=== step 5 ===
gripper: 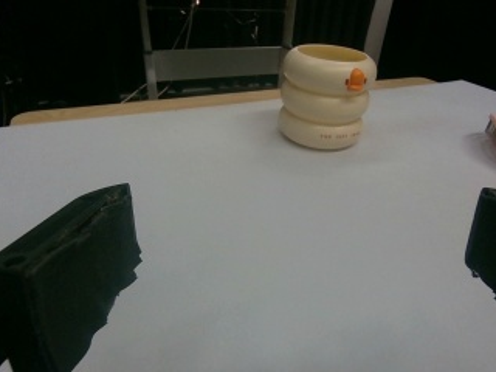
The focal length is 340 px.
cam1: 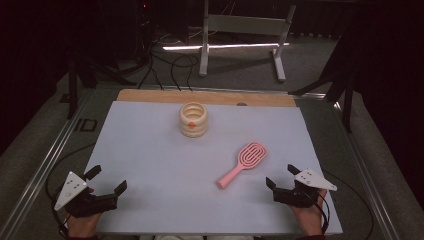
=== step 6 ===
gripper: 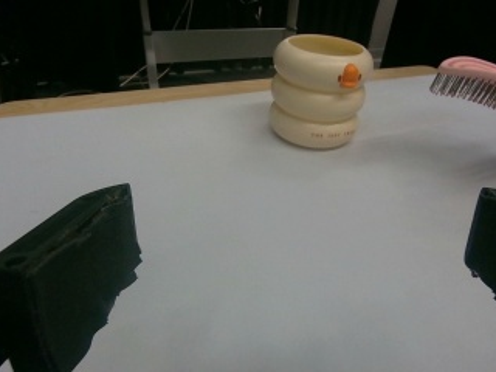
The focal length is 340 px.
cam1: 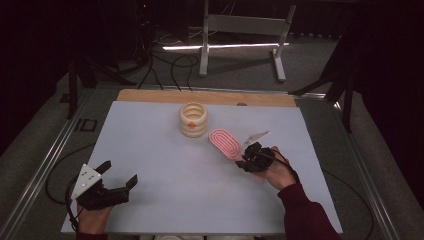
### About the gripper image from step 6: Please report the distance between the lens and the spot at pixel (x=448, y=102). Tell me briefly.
Roughly 49.8 cm.

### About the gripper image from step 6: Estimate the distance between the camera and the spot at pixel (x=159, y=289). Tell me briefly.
21.7 cm.

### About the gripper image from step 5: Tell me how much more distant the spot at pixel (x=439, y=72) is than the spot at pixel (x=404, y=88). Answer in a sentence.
My estimate is 80.2 cm.

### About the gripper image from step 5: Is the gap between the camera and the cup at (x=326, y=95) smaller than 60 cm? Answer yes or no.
Yes.

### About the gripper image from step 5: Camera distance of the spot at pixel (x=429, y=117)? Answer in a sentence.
It's roughly 49.4 cm from the lens.

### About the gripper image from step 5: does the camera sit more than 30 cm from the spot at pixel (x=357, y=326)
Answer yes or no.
No.

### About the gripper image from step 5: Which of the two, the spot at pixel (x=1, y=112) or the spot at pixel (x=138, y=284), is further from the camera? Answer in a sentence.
The spot at pixel (x=1, y=112) is the more distant one.

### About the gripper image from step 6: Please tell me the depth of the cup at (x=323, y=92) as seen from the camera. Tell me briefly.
About 32.3 cm from the camera.

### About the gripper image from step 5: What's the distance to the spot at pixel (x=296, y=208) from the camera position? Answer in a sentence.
The spot at pixel (x=296, y=208) sits about 29.2 cm away.

